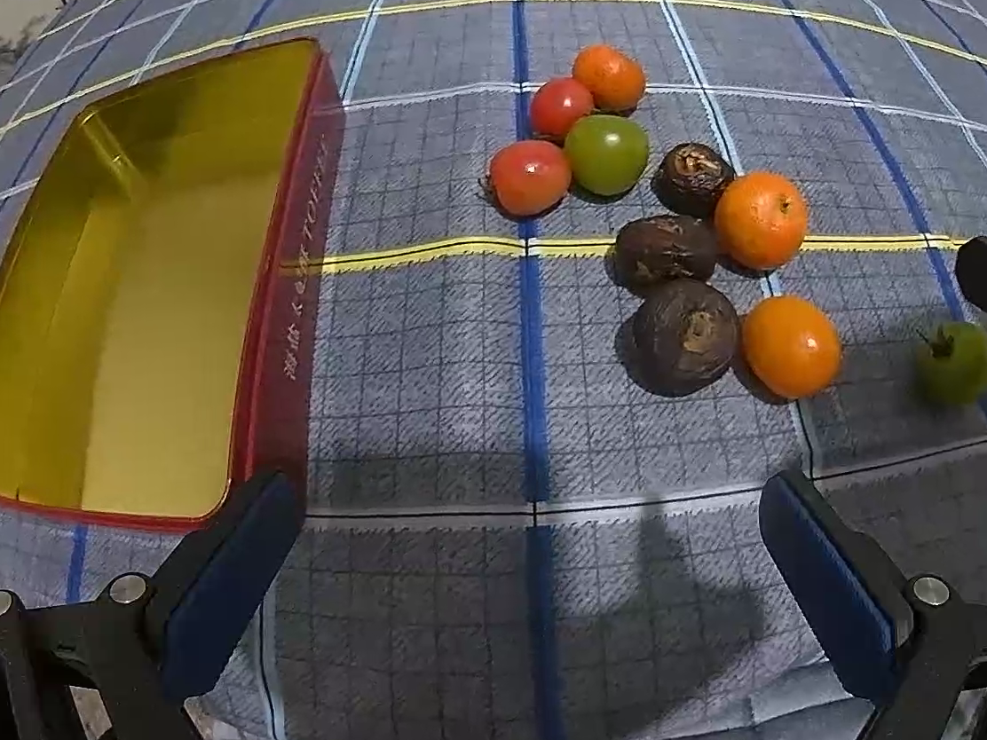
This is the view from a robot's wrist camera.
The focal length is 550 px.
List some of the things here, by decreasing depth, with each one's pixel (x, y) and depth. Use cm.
- red tomato: [555, 107]; 24.0 cm
- dark brown dried fruit: [690, 179]; 22.4 cm
- green tomato: [607, 154]; 22.0 cm
- red tomato: [527, 177]; 21.9 cm
- dark brown dried fruit: [648, 252]; 19.6 cm
- dark brown dried fruit: [685, 333]; 17.9 cm

